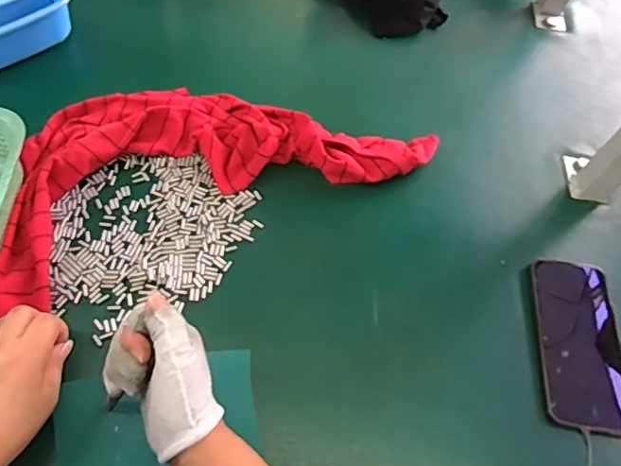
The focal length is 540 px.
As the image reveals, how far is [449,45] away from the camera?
2.490 ft

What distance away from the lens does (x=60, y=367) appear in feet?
1.58

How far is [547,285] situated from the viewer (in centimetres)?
57.6

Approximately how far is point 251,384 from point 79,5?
58.4 centimetres

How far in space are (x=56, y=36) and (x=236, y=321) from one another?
464 mm

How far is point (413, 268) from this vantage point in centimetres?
58.1

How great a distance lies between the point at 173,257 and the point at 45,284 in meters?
0.13

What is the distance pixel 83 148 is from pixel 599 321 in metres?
0.56

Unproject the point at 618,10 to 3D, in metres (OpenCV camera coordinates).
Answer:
(0.451, -0.332, 0.818)

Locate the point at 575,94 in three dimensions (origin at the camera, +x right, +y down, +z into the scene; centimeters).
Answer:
(34.4, -18.5, 73.1)

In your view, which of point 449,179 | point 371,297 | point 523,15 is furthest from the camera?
point 523,15

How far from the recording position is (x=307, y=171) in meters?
0.63

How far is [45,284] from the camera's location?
51.1cm

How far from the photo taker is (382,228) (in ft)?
1.96

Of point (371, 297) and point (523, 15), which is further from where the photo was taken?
point (523, 15)

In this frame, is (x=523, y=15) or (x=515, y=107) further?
(x=523, y=15)

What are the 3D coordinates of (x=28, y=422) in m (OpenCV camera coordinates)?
(-0.226, 0.150, 0.426)

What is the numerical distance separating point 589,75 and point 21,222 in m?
0.73

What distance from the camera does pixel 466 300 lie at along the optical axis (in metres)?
0.57

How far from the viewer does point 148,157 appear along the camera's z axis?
0.61 metres

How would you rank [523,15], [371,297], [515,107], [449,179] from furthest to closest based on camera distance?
[523,15]
[515,107]
[449,179]
[371,297]

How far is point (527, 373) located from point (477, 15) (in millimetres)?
521

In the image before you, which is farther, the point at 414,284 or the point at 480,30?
the point at 480,30
